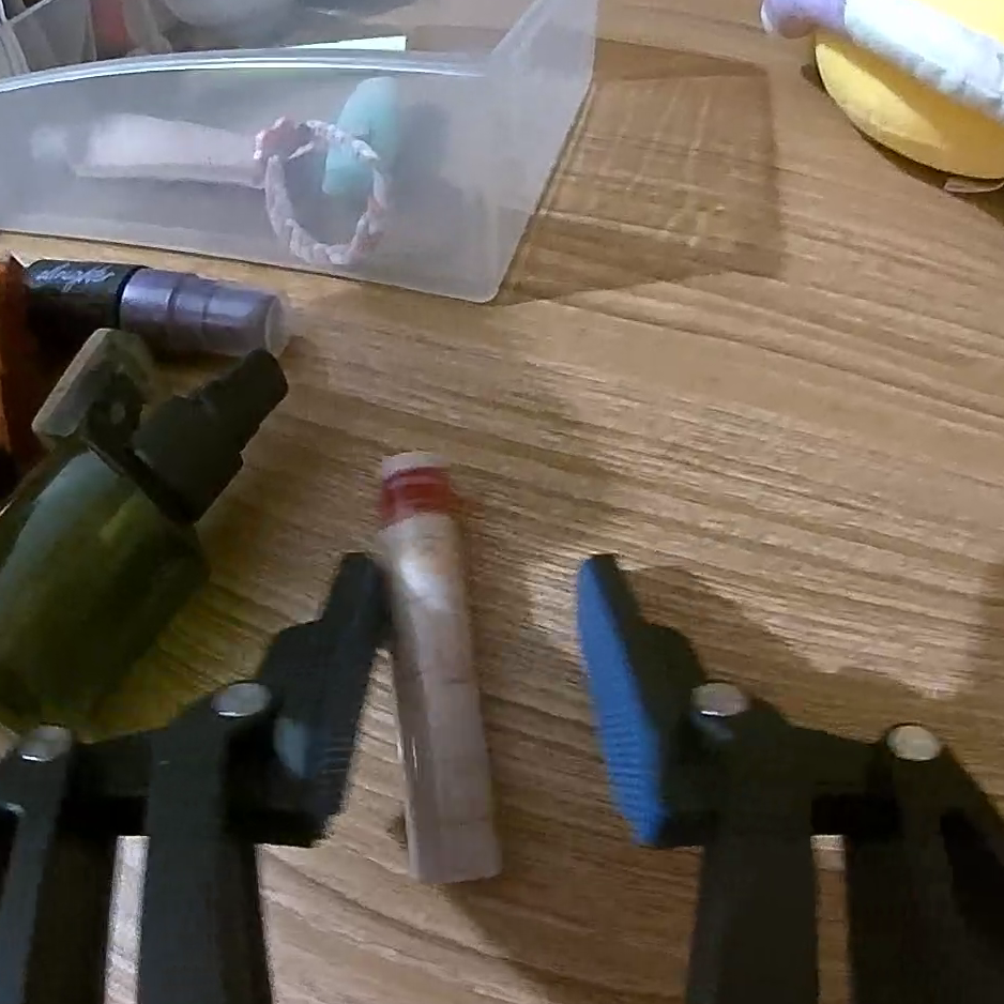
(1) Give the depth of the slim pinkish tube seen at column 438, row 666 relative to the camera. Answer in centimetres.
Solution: Roughly 10.6 centimetres.
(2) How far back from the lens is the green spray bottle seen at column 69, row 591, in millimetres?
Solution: 100 millimetres from the camera.
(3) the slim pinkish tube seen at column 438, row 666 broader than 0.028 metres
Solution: no
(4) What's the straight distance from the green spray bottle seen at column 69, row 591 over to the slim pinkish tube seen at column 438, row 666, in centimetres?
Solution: They're about 6.8 centimetres apart.
